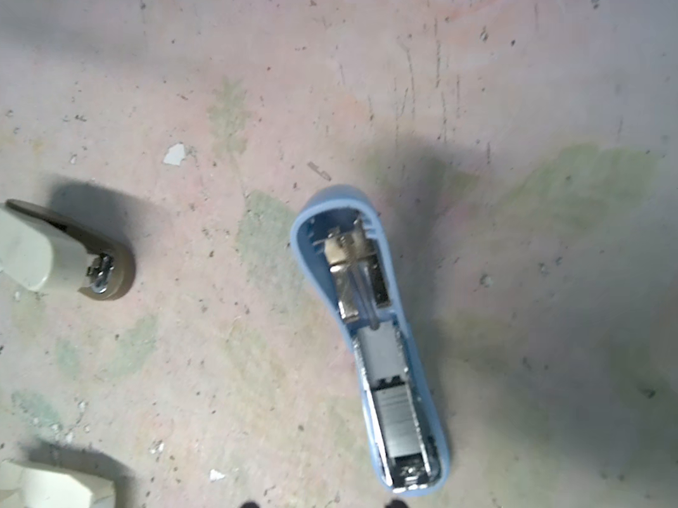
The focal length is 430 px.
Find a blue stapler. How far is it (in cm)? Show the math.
Pixel: (404, 450)
Edges: (320, 192), (431, 490)
Size in the image = √((431 - 320)² + (490 - 192)²) = 318 px
Real size ≈ 10.9 cm
Depth = focal length · real size / size in the image = 430 · 10.9 / 318 = 14.7 cm
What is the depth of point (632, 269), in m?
0.147
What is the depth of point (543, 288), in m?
0.154
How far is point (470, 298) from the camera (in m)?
0.161
